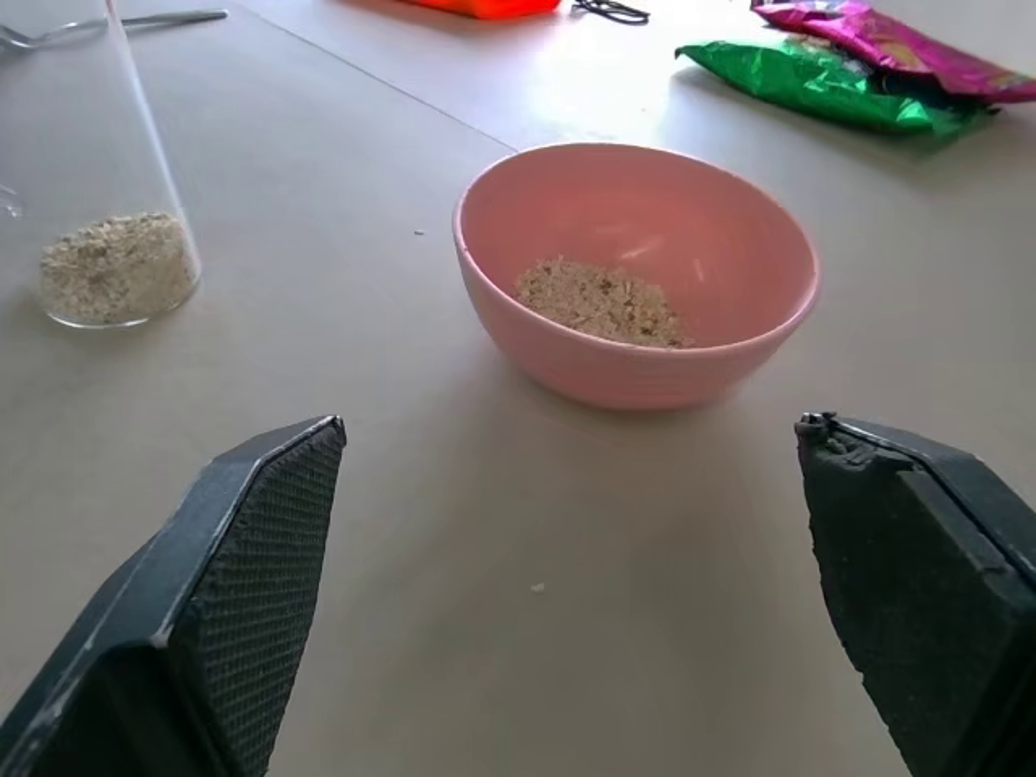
is the little oatmeal near column 114, row 263 over 3 inches wide
Return a boolean. Answer: false
What's the z-distance of the little oatmeal near column 114, row 263 from the camera? Tell me briefly. Answer: 9.7 inches.
